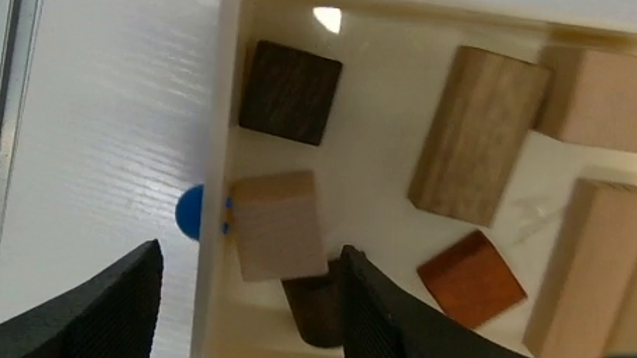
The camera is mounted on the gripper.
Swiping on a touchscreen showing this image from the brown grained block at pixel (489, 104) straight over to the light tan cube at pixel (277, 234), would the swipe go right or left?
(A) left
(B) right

(A) left

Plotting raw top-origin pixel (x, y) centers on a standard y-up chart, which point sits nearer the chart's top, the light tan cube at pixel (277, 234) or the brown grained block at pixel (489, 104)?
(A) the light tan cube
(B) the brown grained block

(A) the light tan cube

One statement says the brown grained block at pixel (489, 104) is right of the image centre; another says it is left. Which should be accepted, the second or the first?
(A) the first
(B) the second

(A) the first

